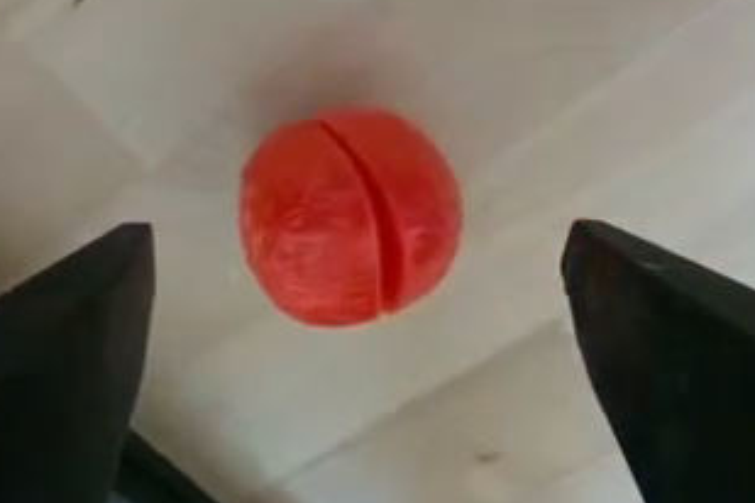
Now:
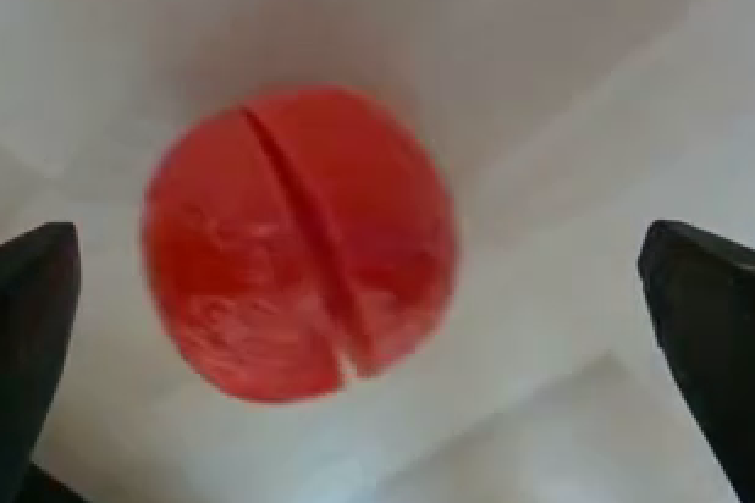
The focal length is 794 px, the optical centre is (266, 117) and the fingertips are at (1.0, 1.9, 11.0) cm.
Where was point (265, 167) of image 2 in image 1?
[337, 158]
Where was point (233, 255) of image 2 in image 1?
[314, 215]
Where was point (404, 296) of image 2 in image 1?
[423, 253]
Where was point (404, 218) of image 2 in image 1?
[427, 201]
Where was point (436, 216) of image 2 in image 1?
[448, 199]
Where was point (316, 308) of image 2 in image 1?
[369, 254]
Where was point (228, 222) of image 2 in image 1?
[312, 192]
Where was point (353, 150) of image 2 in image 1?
[395, 152]
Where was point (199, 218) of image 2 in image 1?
[291, 188]
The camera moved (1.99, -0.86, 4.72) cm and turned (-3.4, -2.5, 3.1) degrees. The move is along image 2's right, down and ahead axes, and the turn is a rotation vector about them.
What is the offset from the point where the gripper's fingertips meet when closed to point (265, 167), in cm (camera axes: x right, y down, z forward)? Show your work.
Match in image 1: (337, 158)
Lens distortion: small
Without the rotation = (337, 158) rotated by (3.4, 2.5, -3.1) degrees = (373, 106)
Shift in x = 373 - 265 = 108 px
Pixels from centre = 373 - 266 = 107 px
Depth = (focal length * move right - pixels from centre * move ahead) / shift = (794 * 1.99 - 107 * 4.72) / 108 = (1580.06 - 505.04) / 108 = 1075.02 / 108 = 10.0 cm
Right of the camera = (x - centre x) * depth / focal length = (265 - 266) * 10.0 / 794 = 0.0 cm
Down from the camera = (y - centre y) * depth / focal length = (167 - 117) * 10.0 / 794 = 0.6 cm
Offset = (right, down, depth) - fingertips = (0.0, 0.6, 10.0) - (1.0, 1.9, 11.0) = (-1.0, -1.3, -1.0) cm
Between the fingers? maybe
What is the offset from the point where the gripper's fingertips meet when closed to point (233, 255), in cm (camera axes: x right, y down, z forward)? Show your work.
Match in image 1: (314, 215)
Lens distortion: small
Without the rotation = (314, 215) rotated by (3.4, 2.5, -3.1) degrees = (352, 164)
Shift in x = 352 - 233 = 119 px
Pixels from centre = 352 - 266 = 86 px
Depth = (focal length * move right - pixels from centre * move ahead) / shift = (794 * 1.99 - 86 * 4.72) / 119 = (1580.06 - 405.92) / 119 = 1174.14 / 119 = 9.9 cm
Right of the camera = (x - centre x) * depth / focal length = (233 - 266) * 9.9 / 794 = -0.4 cm
Down from the camera = (y - centre y) * depth / focal length = (255 - 117) * 9.9 / 794 = 1.7 cm
Offset = (right, down, depth) - fingertips = (-0.4, 1.7, 9.9) - (1.0, 1.9, 11.0) = (-1.4, -0.2, -1.1) cm
Between the fingers? yes
